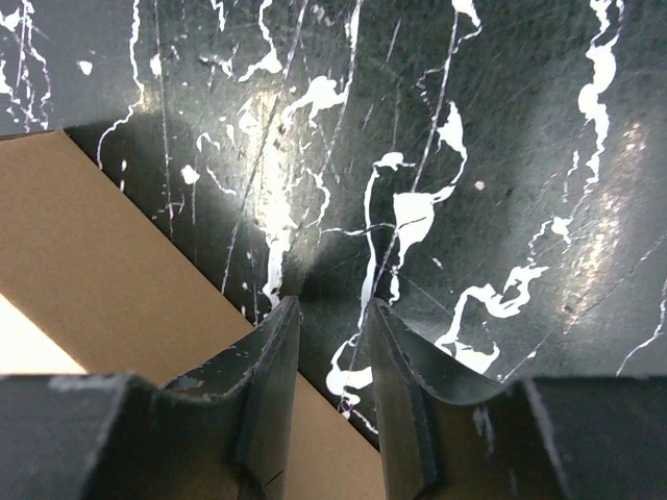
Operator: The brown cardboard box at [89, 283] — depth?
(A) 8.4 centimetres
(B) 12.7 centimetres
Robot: B
